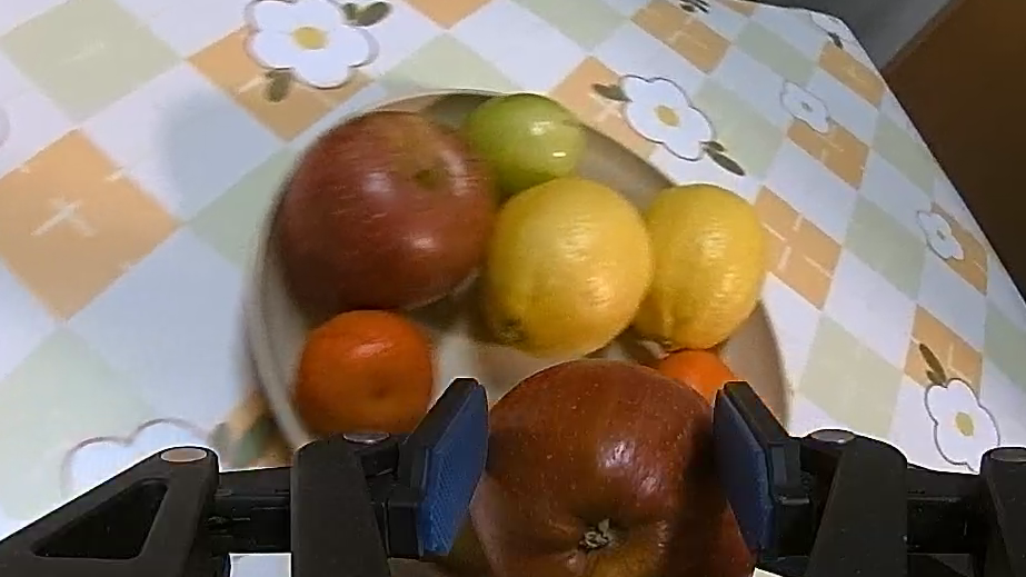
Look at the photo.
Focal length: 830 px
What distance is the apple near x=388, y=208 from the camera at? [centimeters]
Around 22.4 centimeters
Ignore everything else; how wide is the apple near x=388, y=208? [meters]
Around 0.067 meters
